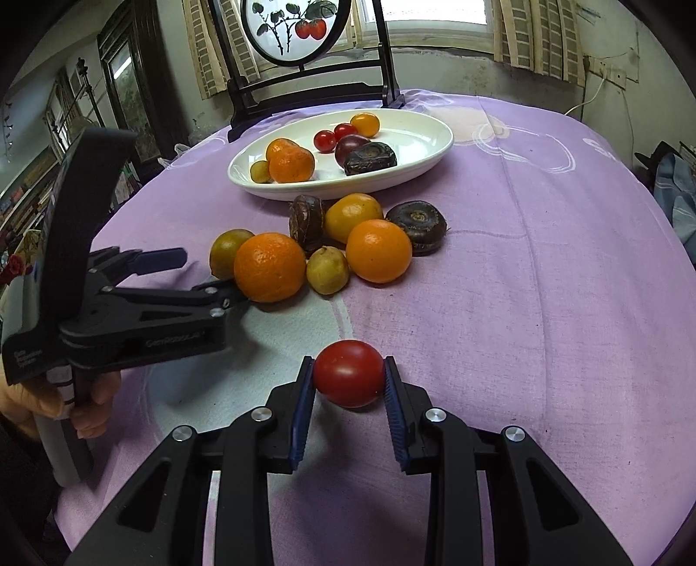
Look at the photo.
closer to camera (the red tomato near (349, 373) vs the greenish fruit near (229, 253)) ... red tomato
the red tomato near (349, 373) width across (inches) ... 1.2
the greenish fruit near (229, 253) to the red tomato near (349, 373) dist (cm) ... 12.2
